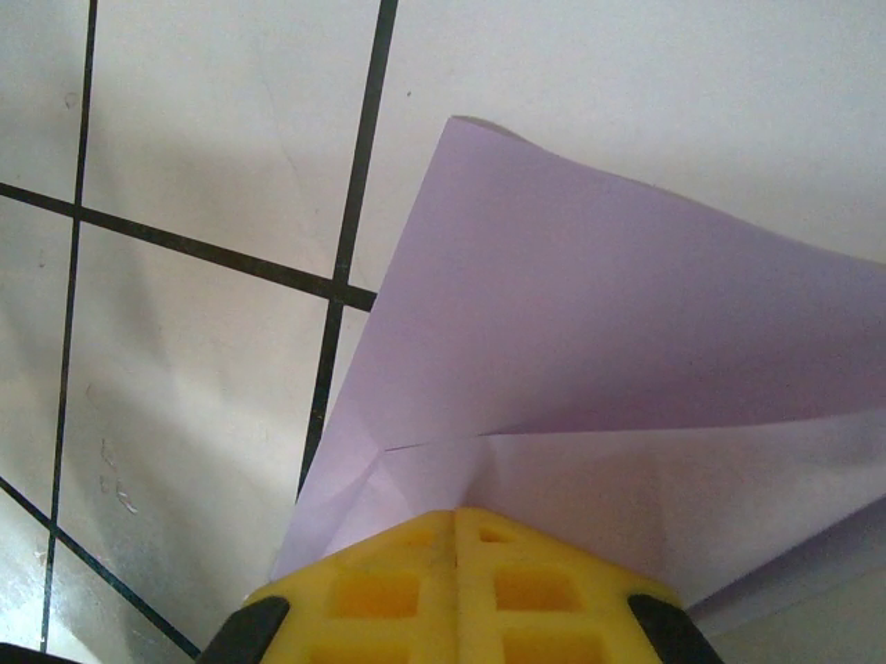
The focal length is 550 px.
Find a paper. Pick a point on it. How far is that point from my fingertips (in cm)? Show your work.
Where the fingertips would meet: at (454, 539), depth ~ 9.3 cm
Paper: at (571, 310), depth ~ 8.0 cm
Forward = object depth - fingertip depth = 8.0 - 9.3 = -1.3 cm
Right of the fingertips ~ 1.7 cm
Down from the fingertips ~ -3.8 cm
Straight-line distance = sqrt(forward**2 + right**2 + down**2) = sqrt((-1.3)**2 + 1.7**2 + (-3.8)**2) = 4.4 cm
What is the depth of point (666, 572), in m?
0.076
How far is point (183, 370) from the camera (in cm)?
13.3
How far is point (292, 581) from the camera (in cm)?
6.8
